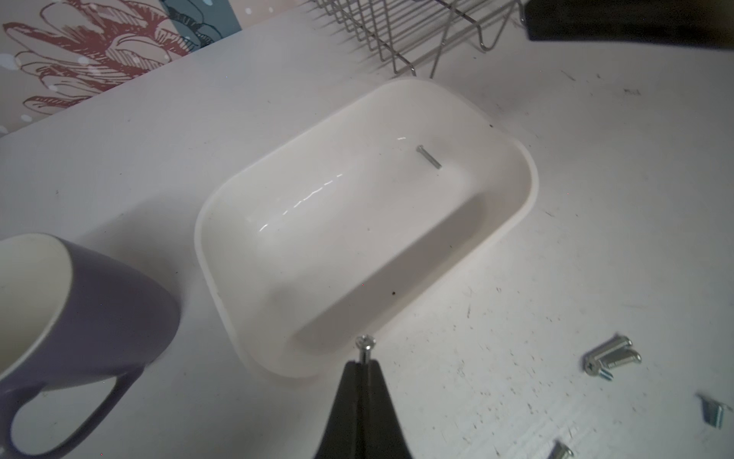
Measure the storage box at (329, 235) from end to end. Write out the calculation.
Real span ≈ 24.3 cm
Edge pixels: (222, 319), (483, 116)
Apparent span = √((483 − 222)² + (319 − 116)²) = 331 px
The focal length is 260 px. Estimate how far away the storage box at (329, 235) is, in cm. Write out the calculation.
Distance from the camera = focal length × real span / apparent span = 260 × 24.3 / 331 = 19.1 cm
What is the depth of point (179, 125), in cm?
33.6
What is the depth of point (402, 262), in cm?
23.5
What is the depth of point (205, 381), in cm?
20.8
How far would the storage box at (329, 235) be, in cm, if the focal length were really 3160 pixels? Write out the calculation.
Distance from the camera = focal length × real span / apparent span = 3160 × 24.3 / 331 = 232.0 cm
